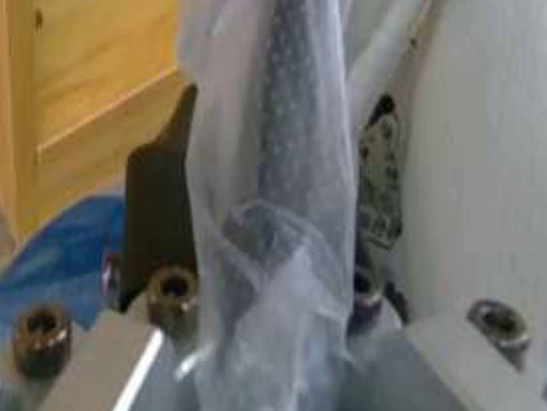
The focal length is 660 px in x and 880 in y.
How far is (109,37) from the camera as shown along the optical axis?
420 mm

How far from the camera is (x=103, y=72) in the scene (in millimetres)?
410

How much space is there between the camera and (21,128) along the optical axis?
359 millimetres

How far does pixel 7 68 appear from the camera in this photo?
32.7 centimetres
